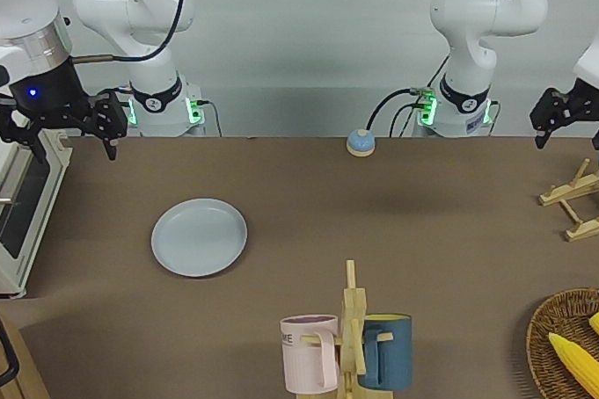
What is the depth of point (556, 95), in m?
0.757
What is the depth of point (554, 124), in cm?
78.8
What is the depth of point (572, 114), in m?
0.772
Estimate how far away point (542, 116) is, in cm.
77.5
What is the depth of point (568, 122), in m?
0.779
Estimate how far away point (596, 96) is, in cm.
72.0
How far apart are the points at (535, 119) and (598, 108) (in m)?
0.084
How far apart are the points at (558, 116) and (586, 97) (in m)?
0.058
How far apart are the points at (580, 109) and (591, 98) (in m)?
0.036
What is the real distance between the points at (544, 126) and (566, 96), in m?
0.055
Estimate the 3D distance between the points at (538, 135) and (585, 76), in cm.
16.2
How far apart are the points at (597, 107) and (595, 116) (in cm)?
1.7
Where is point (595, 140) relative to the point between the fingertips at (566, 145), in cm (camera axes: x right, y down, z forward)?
4.4, -0.8, -0.4
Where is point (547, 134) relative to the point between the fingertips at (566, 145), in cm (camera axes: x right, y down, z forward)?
-4.6, -1.0, -3.7
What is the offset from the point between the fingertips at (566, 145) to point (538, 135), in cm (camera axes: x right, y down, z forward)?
-5.6, -1.0, -2.8
